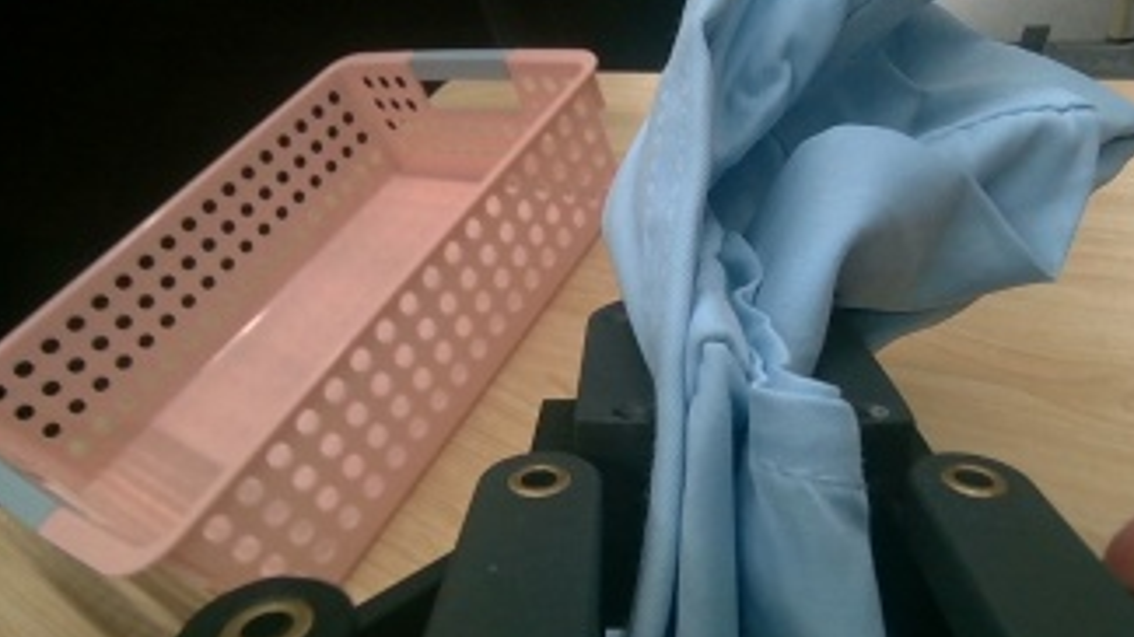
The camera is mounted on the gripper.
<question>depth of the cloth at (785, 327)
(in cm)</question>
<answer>About 8.8 cm</answer>
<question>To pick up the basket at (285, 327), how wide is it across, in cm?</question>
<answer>About 28.1 cm</answer>
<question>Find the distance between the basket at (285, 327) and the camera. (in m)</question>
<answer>About 0.437 m</answer>
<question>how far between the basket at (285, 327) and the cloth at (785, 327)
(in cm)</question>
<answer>About 41.6 cm</answer>
